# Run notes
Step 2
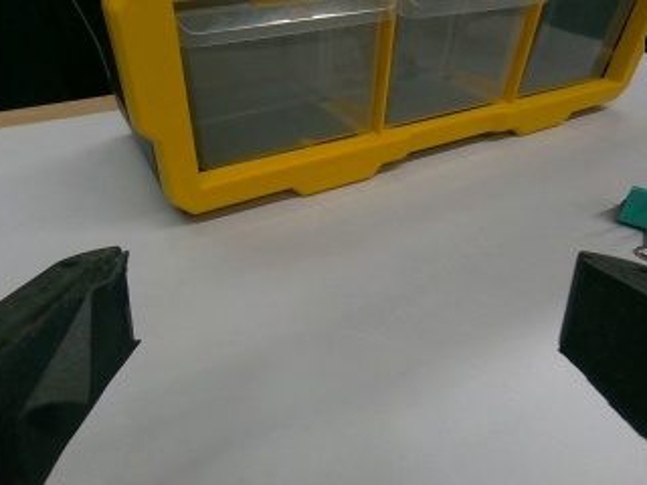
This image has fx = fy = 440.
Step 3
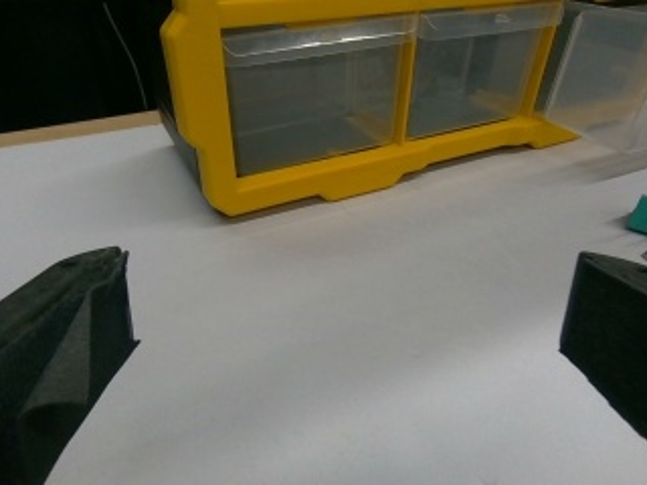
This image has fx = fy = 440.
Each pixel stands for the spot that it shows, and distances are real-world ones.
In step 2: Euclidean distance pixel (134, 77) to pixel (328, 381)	0.148 m
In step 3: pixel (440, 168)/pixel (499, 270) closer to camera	Pixel (499, 270)
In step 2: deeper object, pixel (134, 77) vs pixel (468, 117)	Pixel (468, 117)
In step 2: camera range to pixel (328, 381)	0.165 m
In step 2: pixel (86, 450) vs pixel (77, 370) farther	Pixel (86, 450)
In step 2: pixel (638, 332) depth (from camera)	0.076 m
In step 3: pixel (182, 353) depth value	0.185 m
